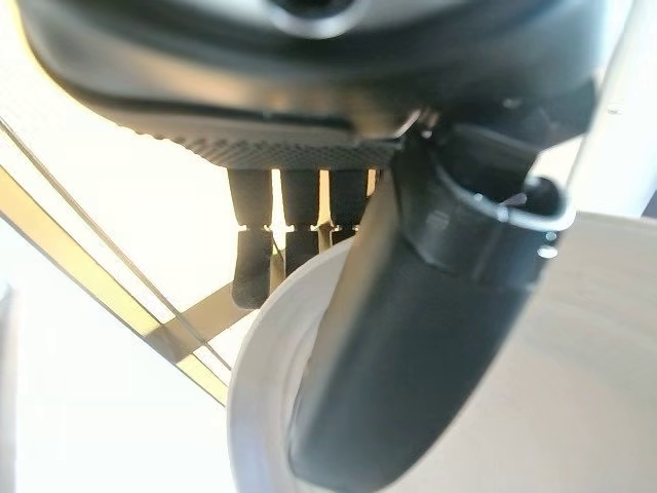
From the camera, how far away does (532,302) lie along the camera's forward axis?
0.15 metres

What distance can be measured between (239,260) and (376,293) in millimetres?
90

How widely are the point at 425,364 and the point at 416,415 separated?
16mm

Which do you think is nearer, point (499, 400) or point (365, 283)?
point (365, 283)

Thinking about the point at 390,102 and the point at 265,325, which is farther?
the point at 265,325

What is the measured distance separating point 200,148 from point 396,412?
7.3cm

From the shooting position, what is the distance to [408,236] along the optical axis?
56mm

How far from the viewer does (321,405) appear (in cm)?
7.7

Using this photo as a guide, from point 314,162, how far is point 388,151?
20 mm

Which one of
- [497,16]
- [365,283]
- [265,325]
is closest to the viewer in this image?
[497,16]

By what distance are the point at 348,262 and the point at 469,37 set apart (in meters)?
0.05

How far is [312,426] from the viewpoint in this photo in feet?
0.27

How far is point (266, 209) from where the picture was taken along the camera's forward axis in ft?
0.43

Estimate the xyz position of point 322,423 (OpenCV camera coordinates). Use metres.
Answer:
(-0.005, 0.041, 0.078)

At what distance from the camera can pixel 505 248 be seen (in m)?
0.05

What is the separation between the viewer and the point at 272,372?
12.5cm

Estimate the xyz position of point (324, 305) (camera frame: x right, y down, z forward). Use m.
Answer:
(-0.006, 0.017, 0.114)

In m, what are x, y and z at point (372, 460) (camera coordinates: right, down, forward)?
(0.008, 0.051, 0.080)

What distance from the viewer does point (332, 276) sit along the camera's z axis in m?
0.10

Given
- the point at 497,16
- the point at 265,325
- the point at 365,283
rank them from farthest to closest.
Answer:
1. the point at 265,325
2. the point at 365,283
3. the point at 497,16

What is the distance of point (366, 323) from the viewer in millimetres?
64

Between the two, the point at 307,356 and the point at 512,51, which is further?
the point at 307,356
